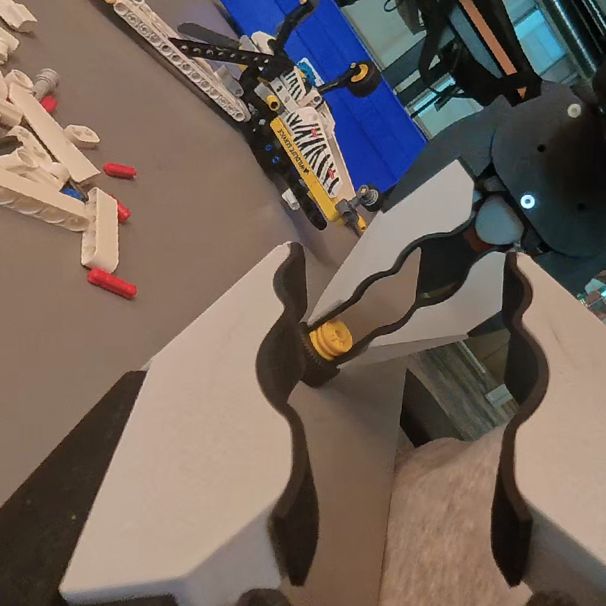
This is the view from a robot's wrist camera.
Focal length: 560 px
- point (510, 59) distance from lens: 1720 mm
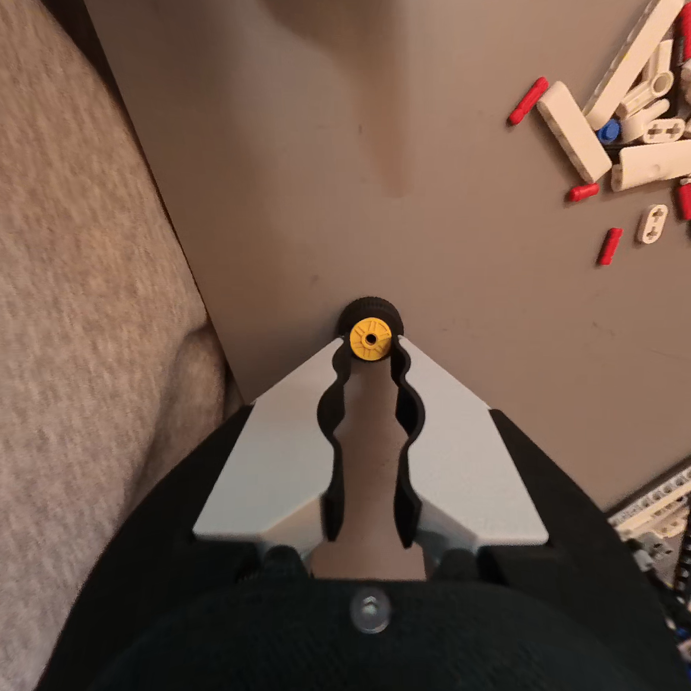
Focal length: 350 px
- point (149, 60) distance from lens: 133 mm
